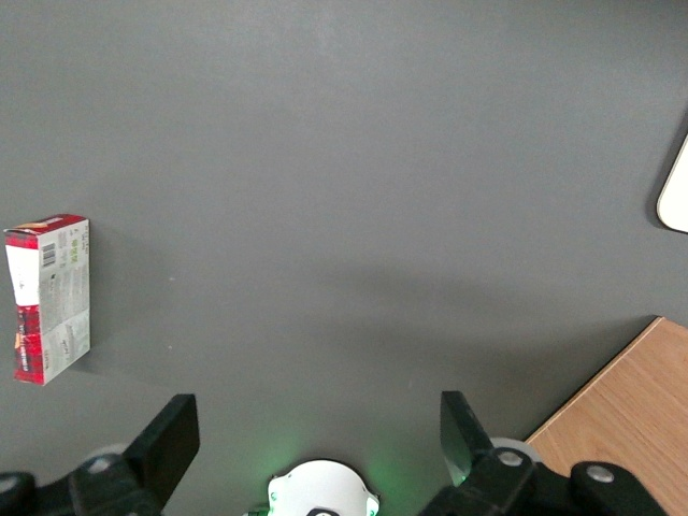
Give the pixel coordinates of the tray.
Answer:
(677, 188)

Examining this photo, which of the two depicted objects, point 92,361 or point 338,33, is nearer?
point 338,33

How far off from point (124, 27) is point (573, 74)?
21.92 inches

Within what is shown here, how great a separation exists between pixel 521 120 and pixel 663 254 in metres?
0.273

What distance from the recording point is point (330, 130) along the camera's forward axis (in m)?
0.538

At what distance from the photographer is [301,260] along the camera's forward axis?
0.592 meters

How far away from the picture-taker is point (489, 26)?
1.626ft

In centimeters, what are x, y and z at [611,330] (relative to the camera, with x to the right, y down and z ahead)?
(38.3, 9.7, 60.1)

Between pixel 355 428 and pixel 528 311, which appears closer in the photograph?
pixel 528 311

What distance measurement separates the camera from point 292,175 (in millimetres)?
557

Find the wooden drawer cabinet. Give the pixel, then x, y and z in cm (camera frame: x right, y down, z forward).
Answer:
(629, 414), at (36.2, 19.3, 53.0)

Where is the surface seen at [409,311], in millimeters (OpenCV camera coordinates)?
(90, 69, 607)

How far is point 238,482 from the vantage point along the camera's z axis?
2.331ft

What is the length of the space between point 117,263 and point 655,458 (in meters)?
0.733

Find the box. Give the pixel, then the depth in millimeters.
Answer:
[48,298], 536 millimeters

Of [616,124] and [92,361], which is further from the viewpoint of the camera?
[92,361]

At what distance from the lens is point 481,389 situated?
638mm

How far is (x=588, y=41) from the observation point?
1.629ft

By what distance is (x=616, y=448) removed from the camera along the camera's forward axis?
51.7 centimetres

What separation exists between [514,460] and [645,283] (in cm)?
60.8
